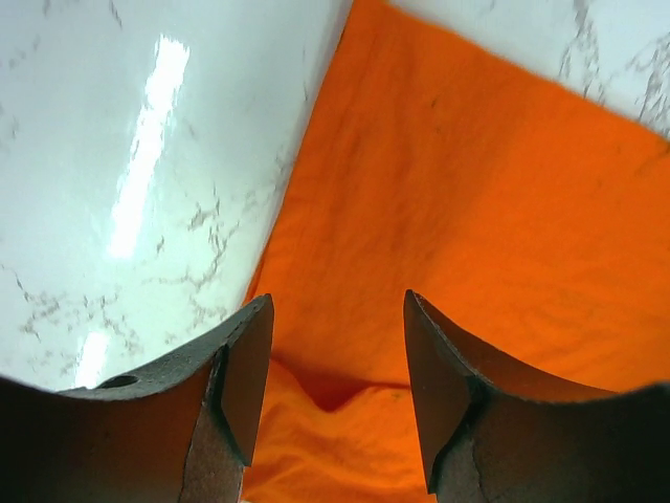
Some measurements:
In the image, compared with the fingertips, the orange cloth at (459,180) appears higher.
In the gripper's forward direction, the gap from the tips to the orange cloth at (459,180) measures 7.7 cm.
